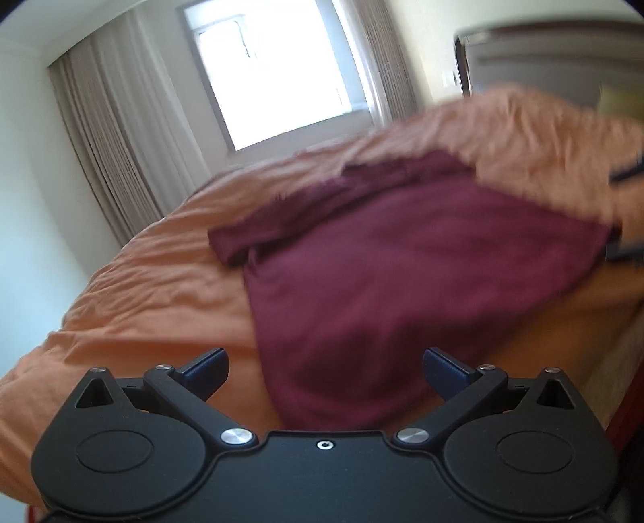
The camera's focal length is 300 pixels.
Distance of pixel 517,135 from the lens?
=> 56cm.
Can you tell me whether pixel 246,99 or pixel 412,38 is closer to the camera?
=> Pixel 412,38.
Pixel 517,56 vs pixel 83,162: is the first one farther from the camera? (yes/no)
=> No.
